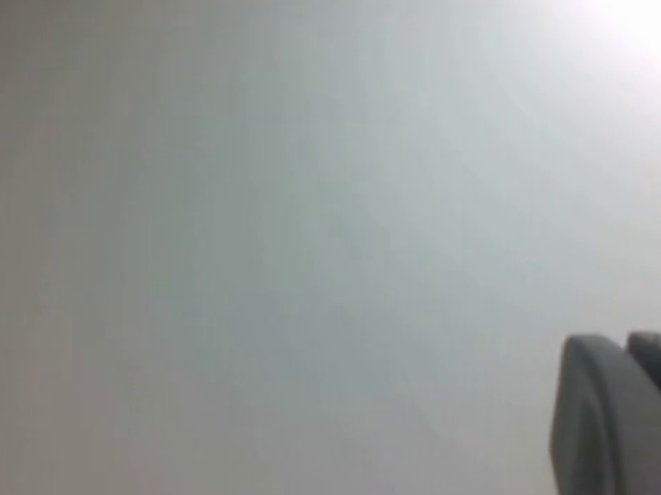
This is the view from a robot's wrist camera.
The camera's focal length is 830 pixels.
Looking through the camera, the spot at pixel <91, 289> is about 46.1 centimeters away.
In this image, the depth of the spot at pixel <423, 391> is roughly 46.2 centimeters.
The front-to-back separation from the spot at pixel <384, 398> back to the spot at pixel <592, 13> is 8.8 centimeters.
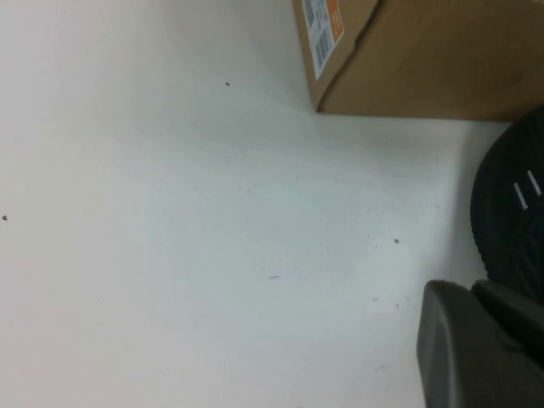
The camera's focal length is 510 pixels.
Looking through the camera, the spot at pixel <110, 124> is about 33.2 centimeters away.
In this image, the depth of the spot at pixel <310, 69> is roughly 38.0 centimeters.
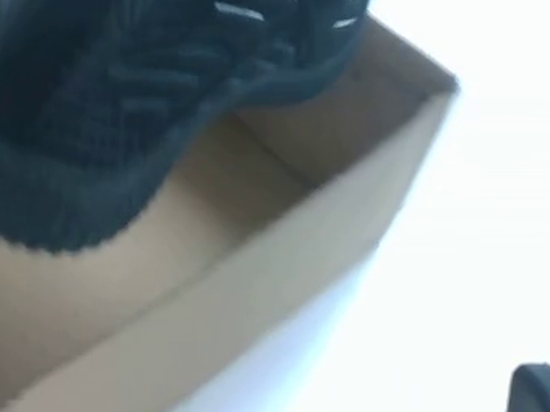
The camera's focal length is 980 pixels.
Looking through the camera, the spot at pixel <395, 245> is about 58.2 centimeters away.
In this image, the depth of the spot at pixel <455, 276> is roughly 57.6 centimeters.
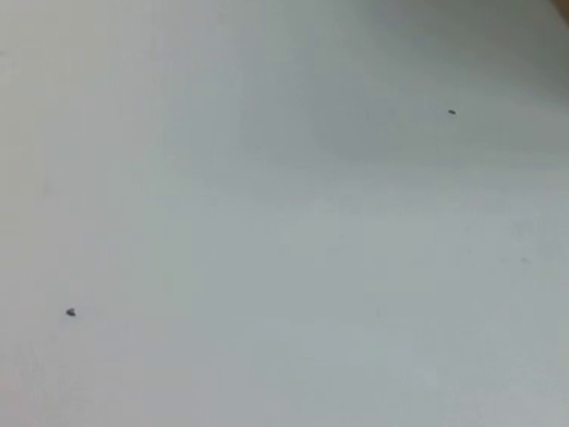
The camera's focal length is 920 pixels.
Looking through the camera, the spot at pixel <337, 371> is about 25.8 centimeters away.
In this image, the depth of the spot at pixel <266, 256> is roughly 29.0 centimeters.
